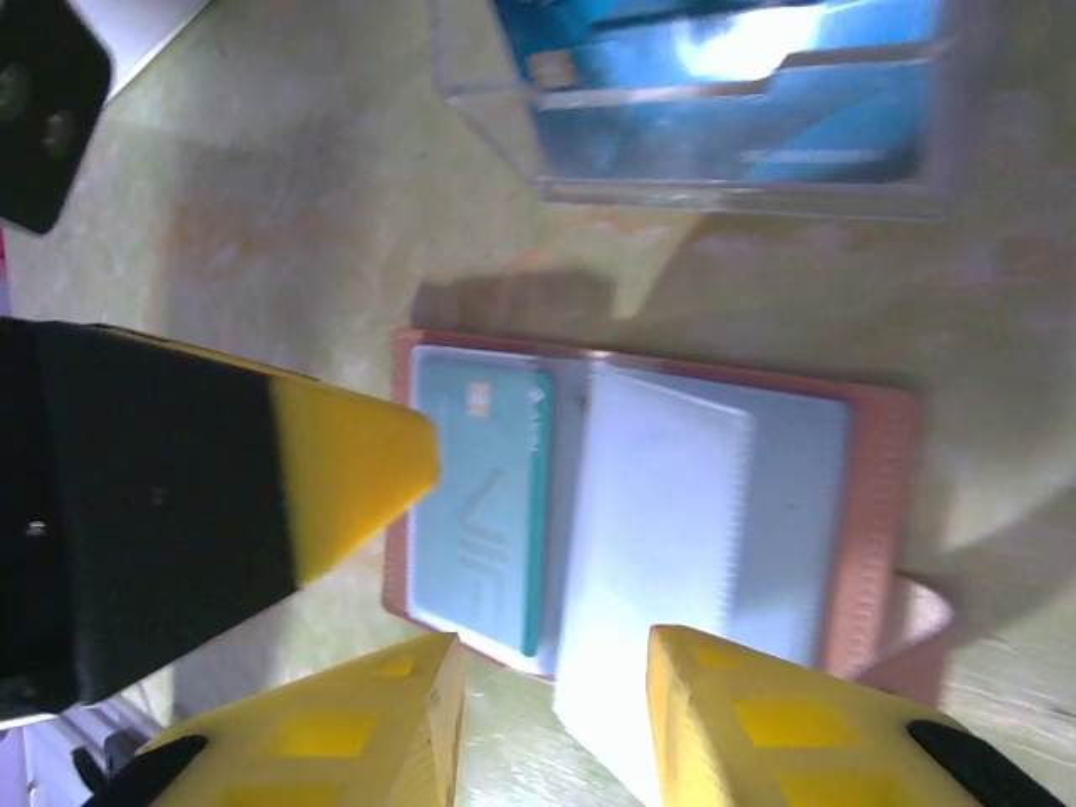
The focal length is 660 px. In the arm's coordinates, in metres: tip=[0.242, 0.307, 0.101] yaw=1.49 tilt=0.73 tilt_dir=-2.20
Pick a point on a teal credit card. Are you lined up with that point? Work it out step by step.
Teal credit card: pixel (474, 501)
Where the gripper would land if it went straight down: (707, 563)
Gap right in the picture ≈ -0.086 m
Gap up in the picture ≈ -0.001 m
Picture right, in the arm's axes = (cos(yaw), sin(yaw)) = (cos(1.49), sin(1.49)) = (0.081, 0.997)
Picture up, in the arm's axes = (-sin(yaw), cos(yaw)) = (-0.997, 0.081)
Move = gap right * picture right + gap up * picture up = -0.086 * (0.081, 0.997) + (-0.001) * (-0.997, 0.081) = (-0.006, -0.086) m
New position = tip + move = (0.242, 0.307) + (-0.006, -0.086) = (0.236, 0.221) m
Distance to move = sqrt((-0.006)^2 + (-0.086)^2) = 0.086 m
Lined up (within 0.02 m)? 0.086 >= 0.02, so no
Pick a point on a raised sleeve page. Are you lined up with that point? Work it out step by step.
Raised sleeve page: pixel (648, 557)
Where the gripper would land if it went straight down: (707, 563)
Gap right in the picture ≈ -0.016 m
Gap up in the picture ≈ -0.002 m
Picture right, in the arm's axes = (cos(yaw), sin(yaw)) = (cos(1.49), sin(1.49)) = (0.081, 0.997)
Picture up, in the arm's axes = (-sin(yaw), cos(yaw)) = (-0.997, 0.081)
Move = gap right * picture right + gap up * picture up = -0.016 * (0.081, 0.997) + (-0.002) * (-0.997, 0.081) = (0.001, -0.016) m
New position = tip + move = (0.242, 0.307) + (0.001, -0.016) = (0.243, 0.291) m
Distance to move = sqrt(0.001^2 + (-0.016)^2) = 0.016 m
Lined up (within 0.02 m)? 0.016 < 0.02, so yes
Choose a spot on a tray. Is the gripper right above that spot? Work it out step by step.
Tray: pixel (740, 118)
Where the gripper would land if it went straight down: (707, 563)
Gap right in the picture ≈ 0.003 m
Gap up in the picture ≈ 0.092 m
Picture right, in the arm's axes = (cos(yaw), sin(yaw)) = (cos(1.49), sin(1.49)) = (0.081, 0.997)
Picture up, in the arm's axes = (-sin(yaw), cos(yaw)) = (-0.997, 0.081)
Move = gap right * picture right + gap up * picture up = 0.003 * (0.081, 0.997) + 0.092 * (-0.997, 0.081) = (-0.091, 0.010) m
New position = tip + move = (0.242, 0.307) + (-0.091, 0.010) = (0.151, 0.317) m
Distance to move = sqrt((-0.091)^2 + 0.010^2) = 0.092 m
Lined up (within 0.02 m)? 0.092 >= 0.02, so no
